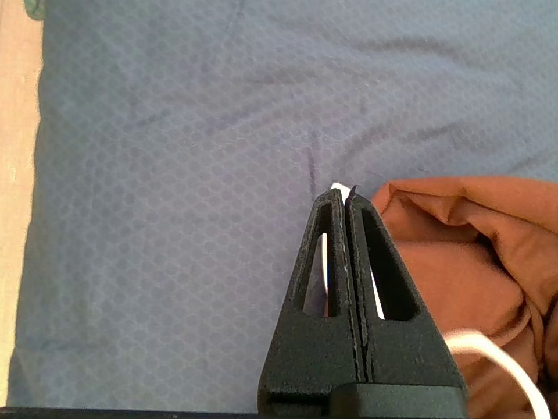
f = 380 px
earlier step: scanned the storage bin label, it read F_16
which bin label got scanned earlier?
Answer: F_16
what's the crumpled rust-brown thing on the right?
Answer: a bunched-up piece of cloth
In this picture, how far from the camera is pixel (x=442, y=183)? Give it in metres.
Answer: 0.191 m
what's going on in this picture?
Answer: a black gripper is held over a blue-grey textured fabric, with a bunched-up rust-brown cloth and a thin white cord on the right.
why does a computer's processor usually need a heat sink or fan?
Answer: it gets hot while working, and the heat sink or fan carries that heat away so it doesn't slow down or get damaged.
What's the range from the camera to pixel (x=176, y=157)? Give it in metres.
Answer: 0.204 m
Find out if pixel (x=408, y=26) is farther than 0.3 m from the camera
Answer: no
distance from camera to the point at (x=519, y=279)? Give it in metres.
Answer: 0.200 m
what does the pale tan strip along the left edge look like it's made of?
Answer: it looks like it's made of wood.
